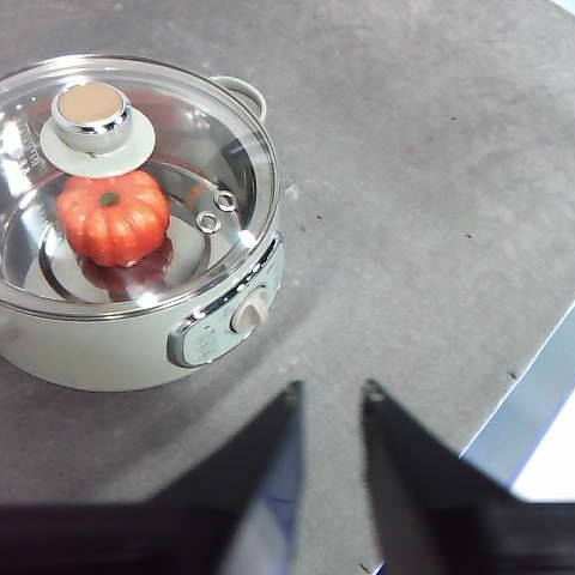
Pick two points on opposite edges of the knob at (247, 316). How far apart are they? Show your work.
Real size ≈ 3.6 cm
Endpoints: (233, 330), (267, 297)
Size in the image = √((267 − 233)² + (330 − 297)²) = 47 px
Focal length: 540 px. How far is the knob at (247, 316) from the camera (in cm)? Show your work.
Distance = focal length × real size / size in the image = 540 × 3.6 / 47 = 41.4 cm
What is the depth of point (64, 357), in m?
0.37
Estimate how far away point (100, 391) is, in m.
0.42
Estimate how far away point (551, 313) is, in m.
0.55
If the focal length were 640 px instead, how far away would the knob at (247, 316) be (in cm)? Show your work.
Distance = focal length × real size / size in the image = 640 × 3.6 / 47 = 49.0 cm
